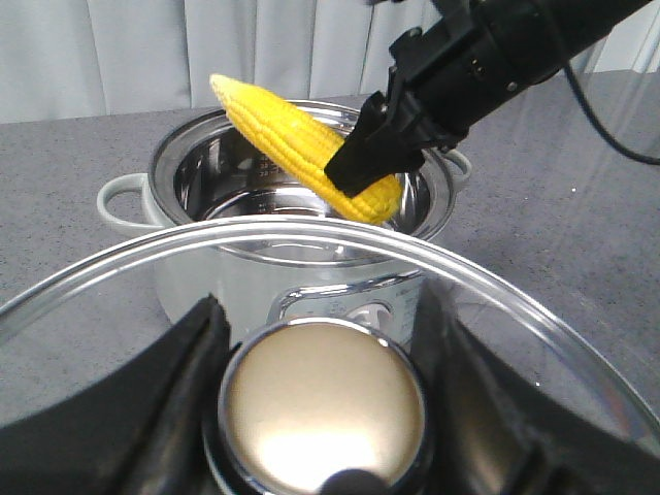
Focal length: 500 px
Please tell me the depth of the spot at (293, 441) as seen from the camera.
~8.5 centimeters.
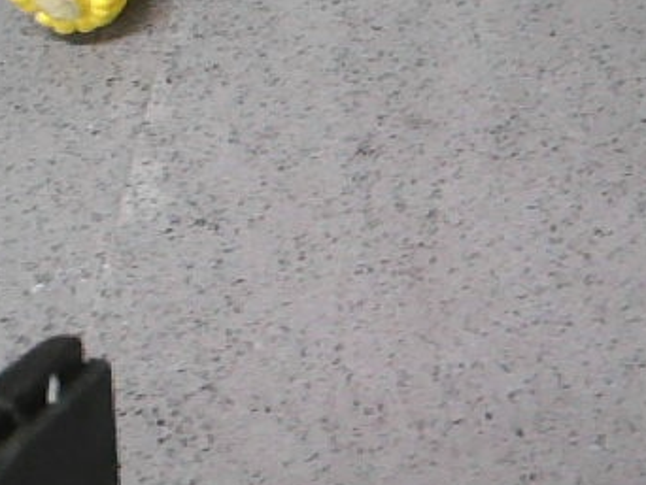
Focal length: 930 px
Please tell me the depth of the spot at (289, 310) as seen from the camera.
~30.7 centimeters.
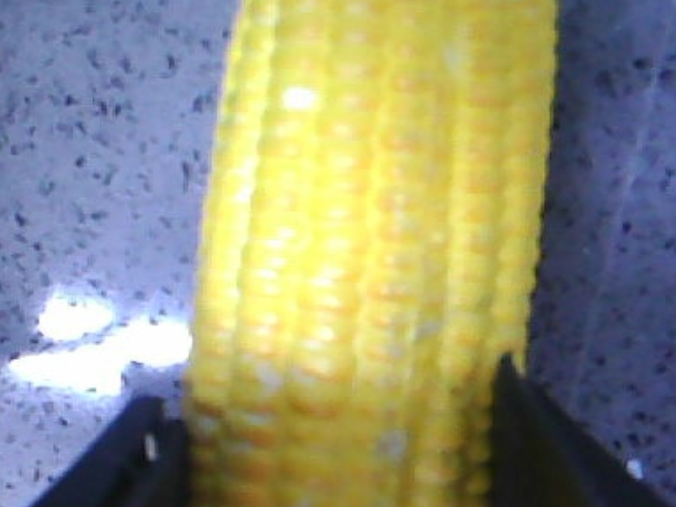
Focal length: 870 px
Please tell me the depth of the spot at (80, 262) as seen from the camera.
~15.6 centimeters.
